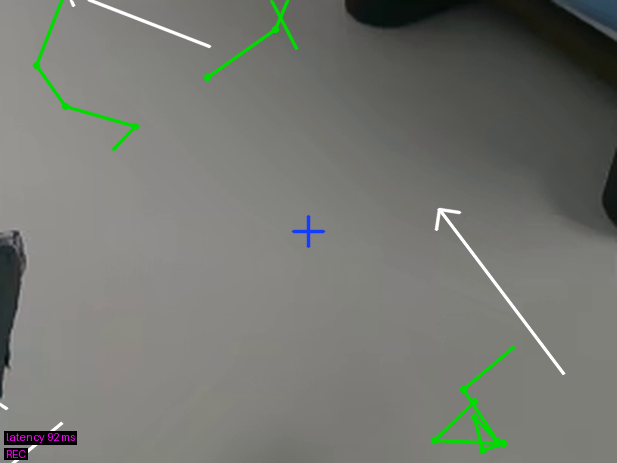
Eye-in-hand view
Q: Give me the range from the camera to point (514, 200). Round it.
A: 20 centimetres
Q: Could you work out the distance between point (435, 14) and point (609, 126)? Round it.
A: 6 centimetres
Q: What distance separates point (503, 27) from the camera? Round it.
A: 25 centimetres
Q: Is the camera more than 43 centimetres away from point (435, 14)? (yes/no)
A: no
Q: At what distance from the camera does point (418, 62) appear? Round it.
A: 24 centimetres
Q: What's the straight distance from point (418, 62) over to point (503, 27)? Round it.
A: 3 centimetres
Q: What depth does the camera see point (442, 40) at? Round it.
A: 25 centimetres
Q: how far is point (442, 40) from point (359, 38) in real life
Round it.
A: 2 centimetres
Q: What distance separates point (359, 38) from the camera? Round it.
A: 25 centimetres
